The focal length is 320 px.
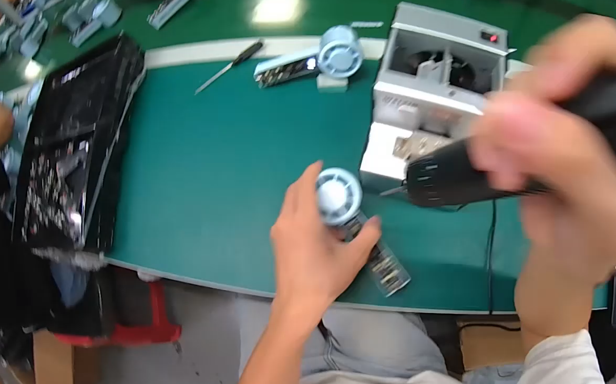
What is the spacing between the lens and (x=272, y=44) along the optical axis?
1.614 ft

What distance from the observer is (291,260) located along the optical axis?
0.998 ft

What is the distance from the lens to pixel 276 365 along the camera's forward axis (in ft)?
1.035

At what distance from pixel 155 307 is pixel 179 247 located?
78.1 centimetres

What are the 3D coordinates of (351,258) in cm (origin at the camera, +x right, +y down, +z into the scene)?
(4.2, 6.4, 30.8)

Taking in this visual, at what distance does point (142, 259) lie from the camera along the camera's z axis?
0.437 meters

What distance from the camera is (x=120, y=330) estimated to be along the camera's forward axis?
2.830 ft

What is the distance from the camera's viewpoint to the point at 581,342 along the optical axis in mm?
203

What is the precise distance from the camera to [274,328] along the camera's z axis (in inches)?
12.28

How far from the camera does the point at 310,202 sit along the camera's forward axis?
314 millimetres

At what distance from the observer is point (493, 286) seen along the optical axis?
33.2 centimetres

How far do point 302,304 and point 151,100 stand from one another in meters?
0.428

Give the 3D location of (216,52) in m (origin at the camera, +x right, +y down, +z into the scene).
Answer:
(-0.163, -0.239, 0.505)

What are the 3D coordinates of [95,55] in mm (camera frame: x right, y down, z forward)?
(-452, -282, 520)
